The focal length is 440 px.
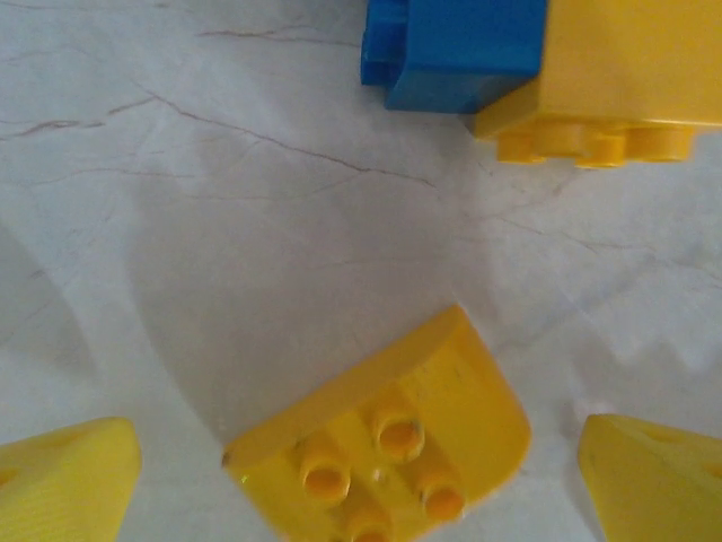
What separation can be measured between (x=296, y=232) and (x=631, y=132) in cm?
6.3

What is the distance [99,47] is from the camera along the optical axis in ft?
0.29

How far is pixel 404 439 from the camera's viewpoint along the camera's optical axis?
0.08 m

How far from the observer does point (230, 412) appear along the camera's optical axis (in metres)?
0.10

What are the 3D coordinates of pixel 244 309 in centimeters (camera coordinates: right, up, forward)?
(-2.4, -0.8, 9.8)

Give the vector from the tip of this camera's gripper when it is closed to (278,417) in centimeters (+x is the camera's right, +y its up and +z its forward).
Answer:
(-1.8, 0.2, 0.8)

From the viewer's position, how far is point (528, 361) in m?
0.10

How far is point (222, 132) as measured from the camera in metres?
0.09

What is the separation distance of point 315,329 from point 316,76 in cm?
5.4

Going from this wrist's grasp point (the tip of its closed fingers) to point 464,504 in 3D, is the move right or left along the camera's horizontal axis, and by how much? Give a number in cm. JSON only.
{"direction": "right", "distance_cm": 2.0}

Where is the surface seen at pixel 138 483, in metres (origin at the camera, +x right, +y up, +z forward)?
(-0.051, -0.050, 0.104)

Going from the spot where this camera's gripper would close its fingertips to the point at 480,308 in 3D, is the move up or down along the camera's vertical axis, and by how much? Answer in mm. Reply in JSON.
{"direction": "up", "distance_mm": 27}

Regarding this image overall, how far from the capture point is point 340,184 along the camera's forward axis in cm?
9.4

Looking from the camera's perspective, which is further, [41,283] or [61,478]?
[41,283]

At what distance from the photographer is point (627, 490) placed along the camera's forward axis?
7.9 centimetres

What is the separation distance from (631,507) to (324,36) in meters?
0.11

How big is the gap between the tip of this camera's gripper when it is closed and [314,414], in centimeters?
1.1

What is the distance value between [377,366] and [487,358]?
23 mm

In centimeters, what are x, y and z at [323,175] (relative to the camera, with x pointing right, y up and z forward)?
(-0.7, 2.0, 9.4)

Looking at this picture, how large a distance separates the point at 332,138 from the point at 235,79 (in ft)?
0.07

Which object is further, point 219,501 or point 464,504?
point 219,501

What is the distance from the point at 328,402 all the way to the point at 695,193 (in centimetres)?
9.3

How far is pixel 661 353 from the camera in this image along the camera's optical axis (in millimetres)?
104

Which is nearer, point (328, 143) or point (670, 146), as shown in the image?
point (670, 146)

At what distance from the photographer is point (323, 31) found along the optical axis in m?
0.09
